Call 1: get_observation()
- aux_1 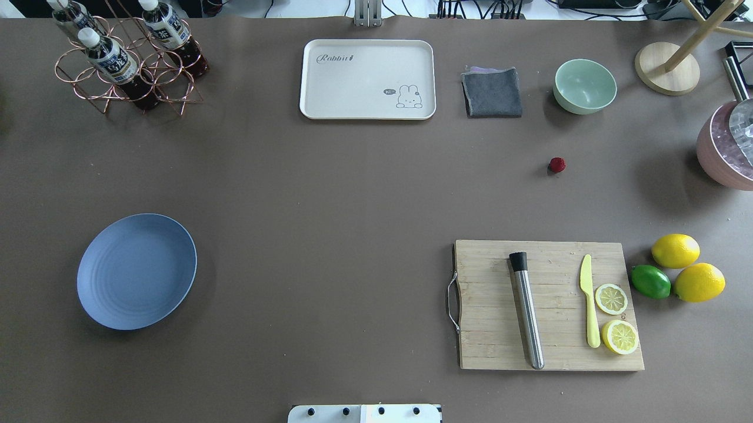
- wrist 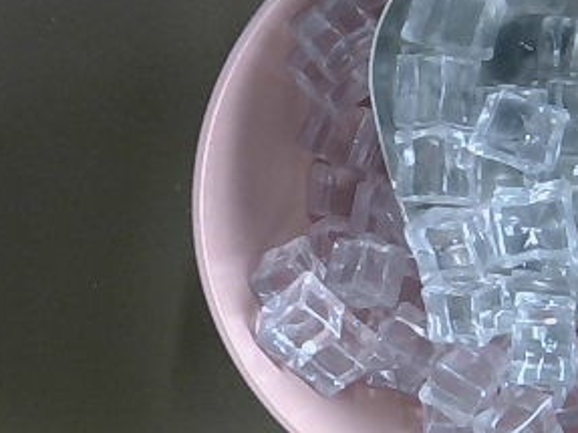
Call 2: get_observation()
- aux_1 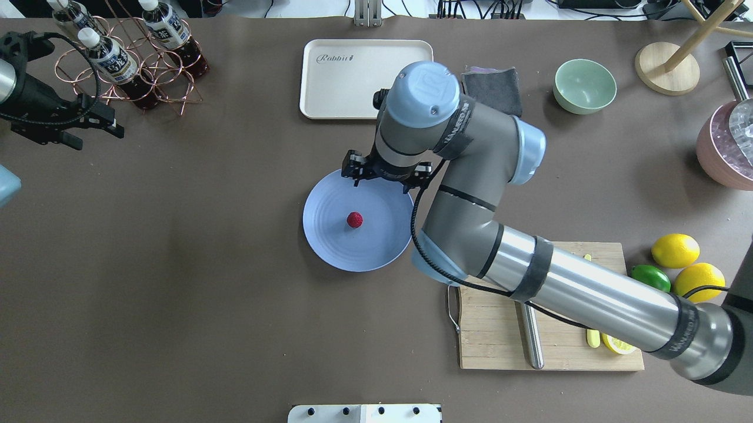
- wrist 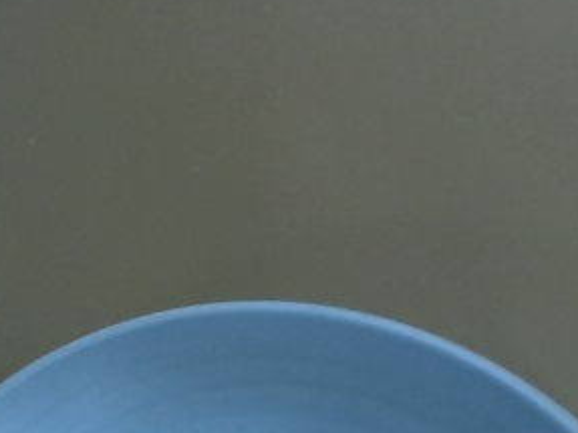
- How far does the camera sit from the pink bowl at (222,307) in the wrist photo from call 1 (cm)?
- approximately 29.5 cm
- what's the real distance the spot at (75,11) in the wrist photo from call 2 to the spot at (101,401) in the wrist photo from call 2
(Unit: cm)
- approximately 10.9 cm
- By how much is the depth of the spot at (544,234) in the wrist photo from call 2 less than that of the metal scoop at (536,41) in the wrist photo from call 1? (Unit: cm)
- 6.6 cm
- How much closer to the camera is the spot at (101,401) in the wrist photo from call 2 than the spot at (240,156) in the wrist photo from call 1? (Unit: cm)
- 8.9 cm
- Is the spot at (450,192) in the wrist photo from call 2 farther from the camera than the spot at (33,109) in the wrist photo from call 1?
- nope
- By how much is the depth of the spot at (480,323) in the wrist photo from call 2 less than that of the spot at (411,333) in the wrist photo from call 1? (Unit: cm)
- 9.3 cm
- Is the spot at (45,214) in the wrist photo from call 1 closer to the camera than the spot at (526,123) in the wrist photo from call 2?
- nope
